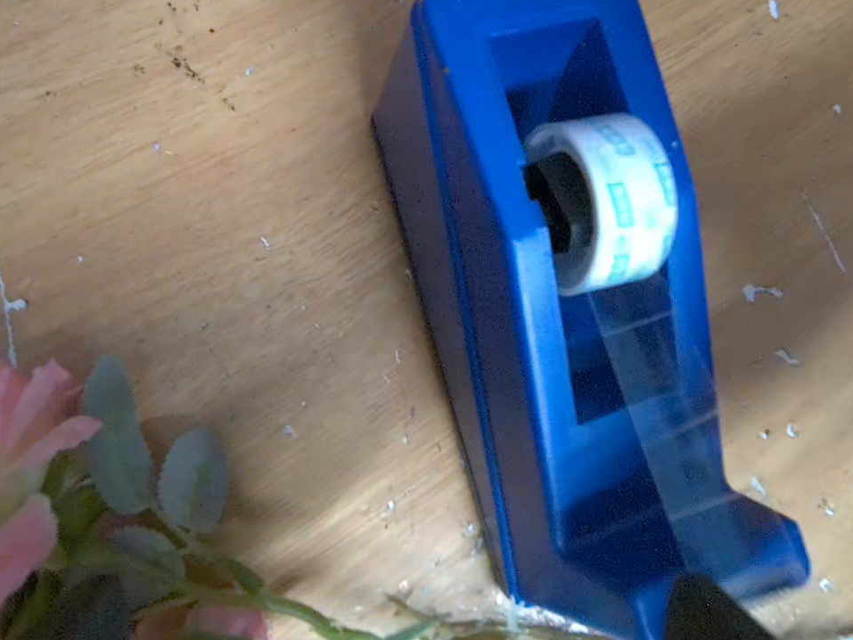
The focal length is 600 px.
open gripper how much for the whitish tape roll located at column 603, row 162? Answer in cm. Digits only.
2.4
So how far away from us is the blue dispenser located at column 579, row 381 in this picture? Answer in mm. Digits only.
142
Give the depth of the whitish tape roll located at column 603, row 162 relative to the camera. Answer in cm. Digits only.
12.7
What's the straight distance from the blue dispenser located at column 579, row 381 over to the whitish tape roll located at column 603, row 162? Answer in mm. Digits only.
49
